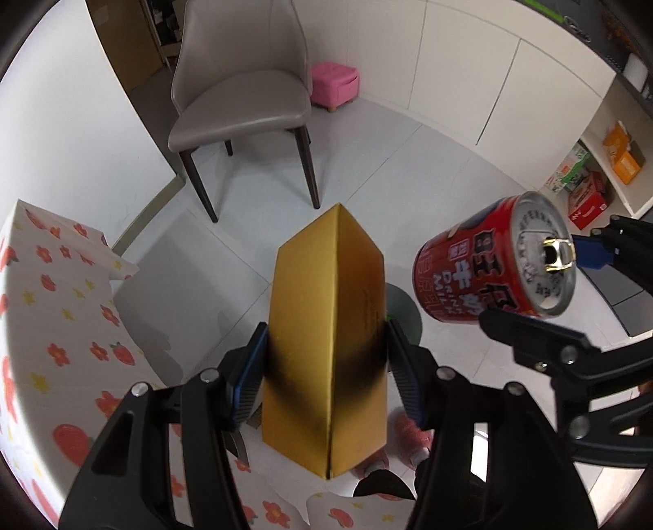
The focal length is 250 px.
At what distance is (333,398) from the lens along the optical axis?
0.215 ft

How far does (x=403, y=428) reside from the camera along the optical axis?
0.609 meters

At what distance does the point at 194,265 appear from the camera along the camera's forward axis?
89.4 centimetres

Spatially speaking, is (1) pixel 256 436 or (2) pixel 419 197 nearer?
(1) pixel 256 436

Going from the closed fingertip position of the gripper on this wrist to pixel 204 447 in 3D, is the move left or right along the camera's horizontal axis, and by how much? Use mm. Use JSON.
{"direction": "left", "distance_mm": 30}

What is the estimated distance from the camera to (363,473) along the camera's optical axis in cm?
53.3

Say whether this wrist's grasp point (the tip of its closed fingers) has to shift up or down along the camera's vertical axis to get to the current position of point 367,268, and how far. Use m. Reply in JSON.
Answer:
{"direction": "up", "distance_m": 0.033}

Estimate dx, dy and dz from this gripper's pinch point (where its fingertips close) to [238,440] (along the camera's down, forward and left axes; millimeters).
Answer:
(527, 480, 284)

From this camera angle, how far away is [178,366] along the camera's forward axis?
742 millimetres

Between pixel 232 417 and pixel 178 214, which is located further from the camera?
pixel 178 214

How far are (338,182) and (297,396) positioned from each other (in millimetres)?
1018

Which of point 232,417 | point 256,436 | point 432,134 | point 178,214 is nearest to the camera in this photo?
point 232,417

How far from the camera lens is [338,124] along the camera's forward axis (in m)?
1.185

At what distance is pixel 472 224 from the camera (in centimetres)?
9.9

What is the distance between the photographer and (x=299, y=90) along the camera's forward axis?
2.082 ft

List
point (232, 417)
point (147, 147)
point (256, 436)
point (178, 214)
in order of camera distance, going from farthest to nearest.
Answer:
point (178, 214), point (147, 147), point (256, 436), point (232, 417)

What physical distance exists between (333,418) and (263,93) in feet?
2.755

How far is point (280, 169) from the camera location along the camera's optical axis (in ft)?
3.491

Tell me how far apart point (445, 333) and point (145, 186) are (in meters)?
1.385

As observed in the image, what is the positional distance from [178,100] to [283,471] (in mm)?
1297

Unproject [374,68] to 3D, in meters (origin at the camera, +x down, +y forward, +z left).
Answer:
(-1.080, 1.053, -0.255)

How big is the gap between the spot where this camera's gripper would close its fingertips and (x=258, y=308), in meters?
0.738

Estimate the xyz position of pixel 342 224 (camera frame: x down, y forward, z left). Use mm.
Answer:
(-15, 92, -5)

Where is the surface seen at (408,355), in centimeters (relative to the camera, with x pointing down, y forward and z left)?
(3.3, 8.4, -2.9)

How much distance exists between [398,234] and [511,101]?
34.01 inches

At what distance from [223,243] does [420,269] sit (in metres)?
0.923

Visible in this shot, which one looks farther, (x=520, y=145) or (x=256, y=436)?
(x=520, y=145)
